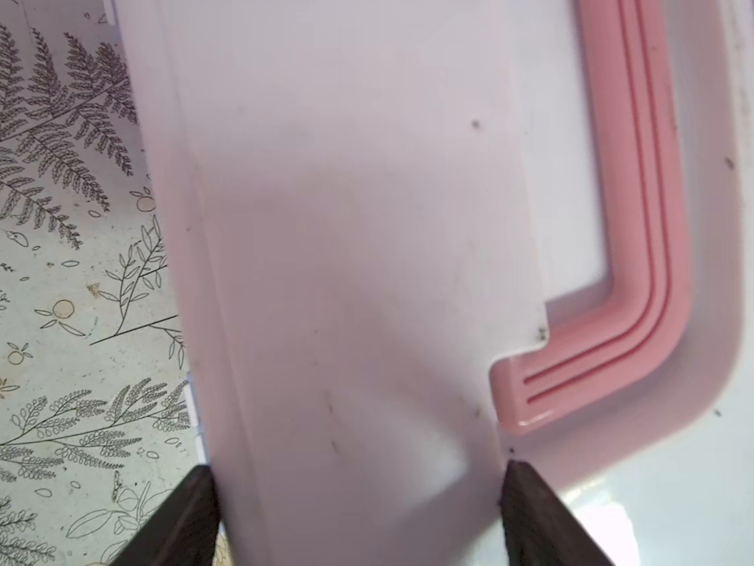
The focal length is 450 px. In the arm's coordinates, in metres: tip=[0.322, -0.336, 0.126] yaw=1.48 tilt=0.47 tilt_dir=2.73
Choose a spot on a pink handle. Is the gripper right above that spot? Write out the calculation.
Pink handle: at (636, 89)
Spot straight below the gripper: (357, 490)
Error right in the picture ≈ 0.064 m
Error up in the picture ≈ 0.081 m
Picture right, in the arm's axes = (cos(yaw), sin(yaw)) = (cos(1.48), sin(1.48)) = (0.091, 0.996)
Picture up, in the arm's axes = (-sin(yaw), cos(yaw)) = (-0.996, 0.091)
Move = error right · picture right + error up · picture up = 0.064 · (0.091, 0.996) + 0.081 · (-0.996, 0.091) = (-0.075, 0.071) m
Target = tip + move = (0.322, -0.336) + (-0.075, 0.071) = (0.247, -0.265) m
Distance to move = √((-0.075)² + 0.071²) = 0.103 m
Lined up (within 0.02 m)? 0.103 ≥ 0.02, so no
